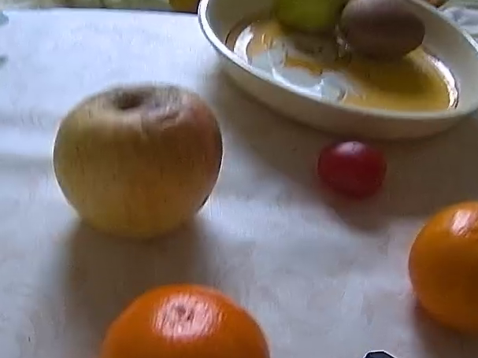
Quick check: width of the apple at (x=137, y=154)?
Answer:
Approximately 68 millimetres.
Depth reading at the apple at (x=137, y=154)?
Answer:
Approximately 221 millimetres.
